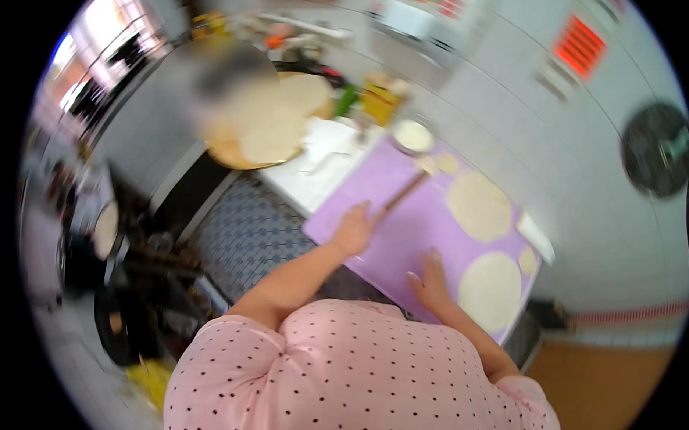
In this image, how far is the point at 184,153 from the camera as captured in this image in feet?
4.482

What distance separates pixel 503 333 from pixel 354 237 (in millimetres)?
569

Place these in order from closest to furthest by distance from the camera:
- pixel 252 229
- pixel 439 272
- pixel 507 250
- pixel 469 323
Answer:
pixel 469 323
pixel 439 272
pixel 507 250
pixel 252 229

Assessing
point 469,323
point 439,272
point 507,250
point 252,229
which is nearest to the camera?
point 469,323

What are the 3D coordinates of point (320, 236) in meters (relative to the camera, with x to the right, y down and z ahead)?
(-0.063, 0.058, 0.602)

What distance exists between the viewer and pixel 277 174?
0.650 metres

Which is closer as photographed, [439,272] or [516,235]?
[439,272]

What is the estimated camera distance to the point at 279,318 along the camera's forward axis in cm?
29.2

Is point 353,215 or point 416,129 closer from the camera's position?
point 353,215

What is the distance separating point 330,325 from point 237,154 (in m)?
0.625

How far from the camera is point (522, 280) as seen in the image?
0.559 m

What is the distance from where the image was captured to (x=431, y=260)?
510mm

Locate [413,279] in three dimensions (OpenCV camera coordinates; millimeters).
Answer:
(151, 144, 473)

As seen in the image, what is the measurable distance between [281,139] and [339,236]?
36.7cm

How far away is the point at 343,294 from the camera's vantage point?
1.276m

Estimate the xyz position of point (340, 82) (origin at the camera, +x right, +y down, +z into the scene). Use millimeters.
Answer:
(-24, -489, 740)

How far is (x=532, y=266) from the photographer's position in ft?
1.873

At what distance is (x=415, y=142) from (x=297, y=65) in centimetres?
59.8

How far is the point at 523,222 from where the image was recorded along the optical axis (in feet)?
1.905

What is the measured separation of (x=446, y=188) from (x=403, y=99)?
303 millimetres

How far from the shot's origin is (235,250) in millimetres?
1361

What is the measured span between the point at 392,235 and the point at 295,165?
33.9 centimetres

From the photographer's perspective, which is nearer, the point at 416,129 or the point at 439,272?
the point at 439,272
